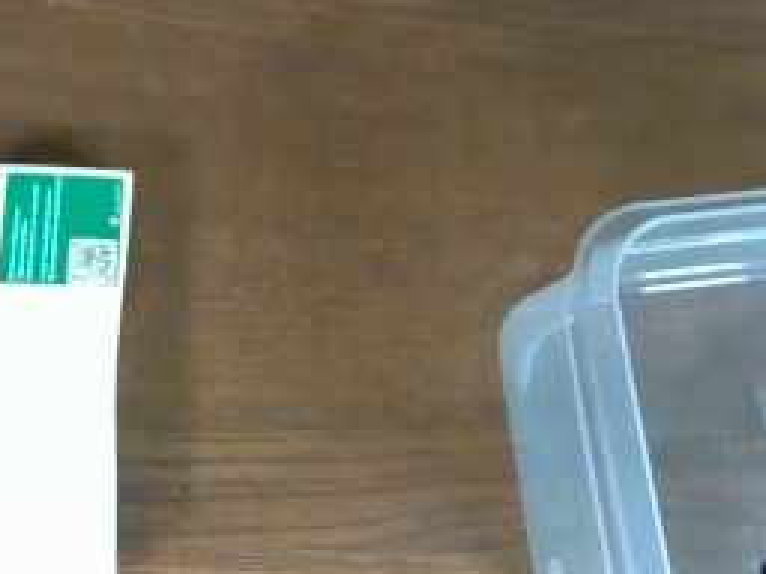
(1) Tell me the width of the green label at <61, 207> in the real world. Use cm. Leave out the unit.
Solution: 3.2
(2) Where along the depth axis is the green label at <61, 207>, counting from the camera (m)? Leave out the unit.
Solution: 0.284
